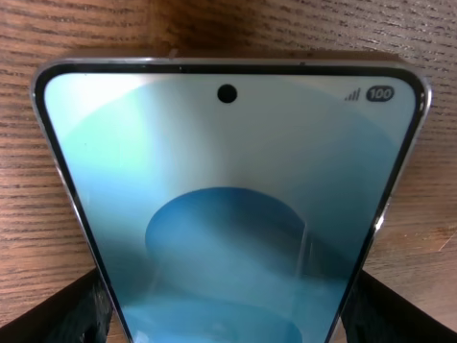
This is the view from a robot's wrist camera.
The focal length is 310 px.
Distance and direction, both horizontal and vertical, from the gripper's aim to the phone near (230, 189)?
(A) right by 0 cm and down by 4 cm
(B) right by 0 cm and up by 4 cm
(B) right by 0 cm and up by 4 cm
